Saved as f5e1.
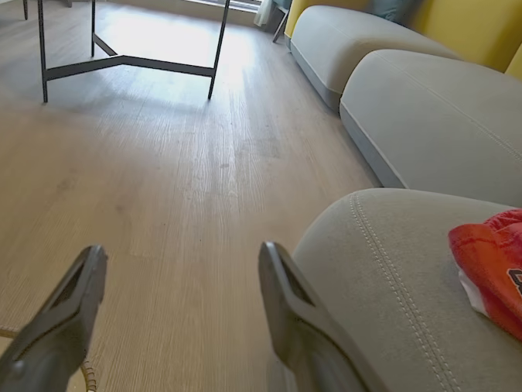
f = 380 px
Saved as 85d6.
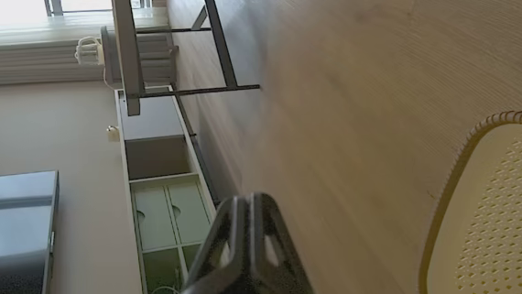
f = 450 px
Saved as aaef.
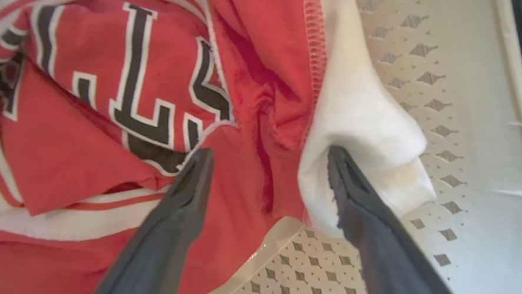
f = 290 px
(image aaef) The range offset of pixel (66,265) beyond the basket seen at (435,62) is 0.2 ft.
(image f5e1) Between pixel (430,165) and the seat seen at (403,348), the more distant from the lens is pixel (430,165).
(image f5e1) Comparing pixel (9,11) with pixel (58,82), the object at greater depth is pixel (9,11).
